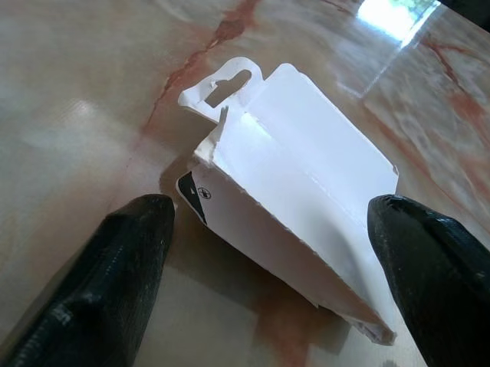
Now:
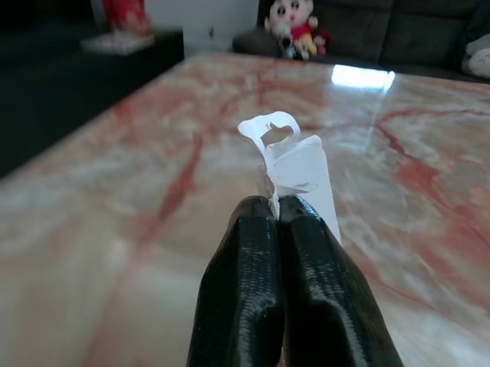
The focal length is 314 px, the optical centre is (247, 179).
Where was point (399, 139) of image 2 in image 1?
[454, 71]
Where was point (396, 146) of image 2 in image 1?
[451, 75]
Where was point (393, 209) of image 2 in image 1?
[445, 126]
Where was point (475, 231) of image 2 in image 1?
out of view
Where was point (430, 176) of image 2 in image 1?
[478, 113]
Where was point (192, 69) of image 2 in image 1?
out of view
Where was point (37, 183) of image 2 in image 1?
out of view
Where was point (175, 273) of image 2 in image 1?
hidden
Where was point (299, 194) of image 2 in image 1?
moved
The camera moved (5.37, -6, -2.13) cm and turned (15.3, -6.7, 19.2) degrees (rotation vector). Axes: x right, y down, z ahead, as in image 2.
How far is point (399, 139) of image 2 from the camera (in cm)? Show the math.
In image 1: (454, 71)
Lens distortion: small
Without the rotation = (454, 71) rotated by (-15.3, 6.7, -19.2) degrees = (455, 86)
Parallax in x = 455 - 399 = 56 px
Pixels from centre = 455 - 247 = 208 px
Depth = (focal length * move right - pixels from centre * move ahead) / parallax = (314 * 5.37 - 208 * (-2.13)) / 56 = (1686.18 - (-443.04)) / 56 = 2129.22 / 56 = 38.0 cm
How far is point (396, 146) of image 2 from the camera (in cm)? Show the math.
In image 1: (451, 75)
Lens distortion: small
Without the rotation = (451, 75) rotated by (-15.3, 6.7, -19.2) degrees = (454, 91)
Parallax in x = 454 - 396 = 58 px
Pixels from centre = 454 - 247 = 207 px
Depth = (focal length * move right - pixels from centre * move ahead) / parallax = (314 * 5.37 - 207 * (-2.13)) / 58 = (1686.18 - (-440.91)) / 58 = 2127.09 / 58 = 36.7 cm
